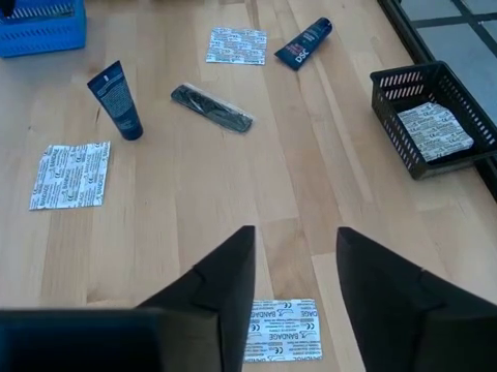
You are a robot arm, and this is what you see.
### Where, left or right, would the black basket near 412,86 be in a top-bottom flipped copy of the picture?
Right.

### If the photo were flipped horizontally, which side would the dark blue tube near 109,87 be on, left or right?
Right.

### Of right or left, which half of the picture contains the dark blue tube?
Left.

